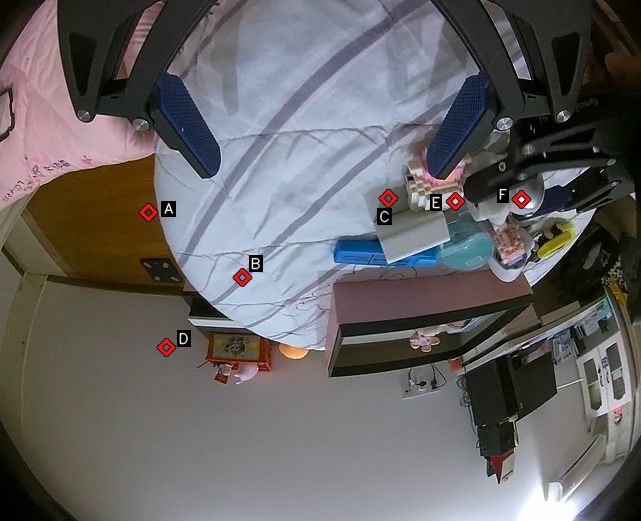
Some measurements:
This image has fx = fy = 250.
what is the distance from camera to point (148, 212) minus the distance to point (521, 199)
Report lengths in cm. 87.5 centimetres farther.
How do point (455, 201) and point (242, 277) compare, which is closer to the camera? Point (455, 201), I think.
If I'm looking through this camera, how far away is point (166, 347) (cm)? Somewhere near 125.4 centimetres.
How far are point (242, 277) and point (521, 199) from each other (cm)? The distance is about 24.2 centimetres.
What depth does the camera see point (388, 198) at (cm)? About 17.1 centimetres.
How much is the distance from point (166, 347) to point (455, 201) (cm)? That's roughly 171.3 centimetres.
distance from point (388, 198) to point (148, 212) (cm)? roughly 125.5 centimetres
